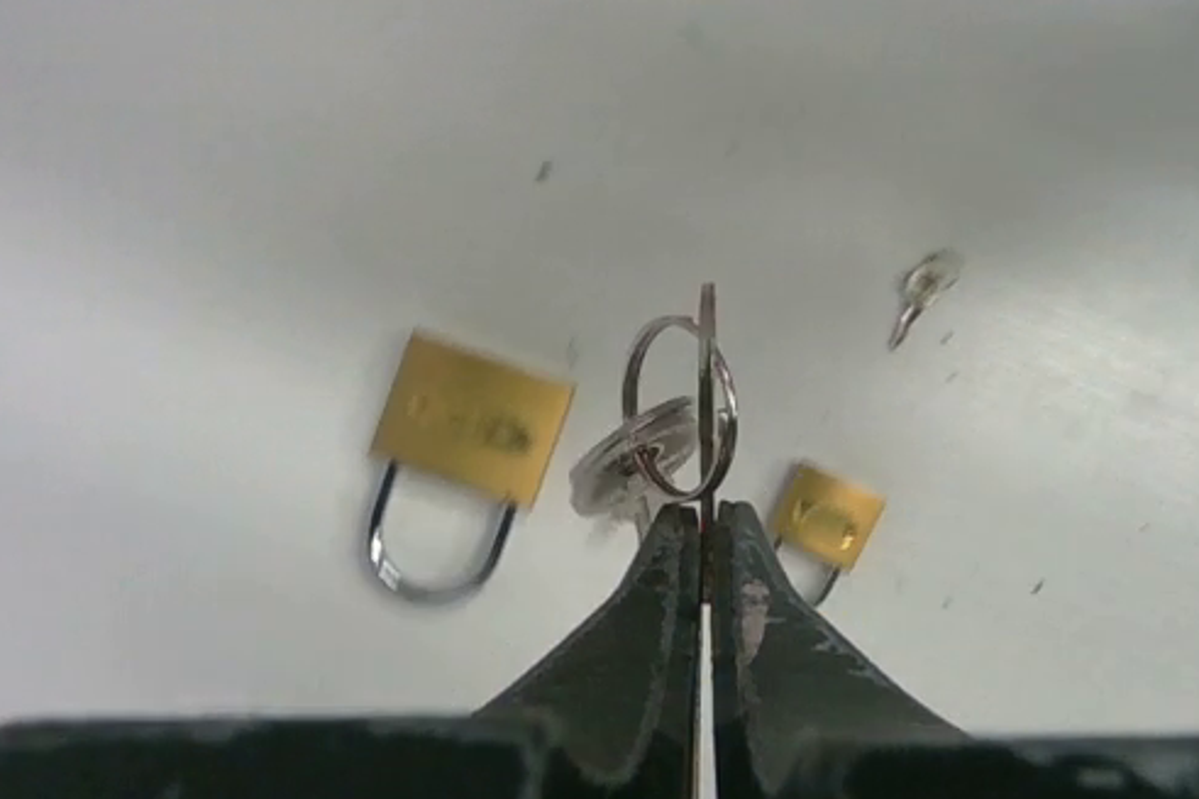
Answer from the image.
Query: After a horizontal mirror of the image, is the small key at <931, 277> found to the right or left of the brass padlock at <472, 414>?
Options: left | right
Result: left
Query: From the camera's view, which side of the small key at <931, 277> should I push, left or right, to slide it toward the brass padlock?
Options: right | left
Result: right
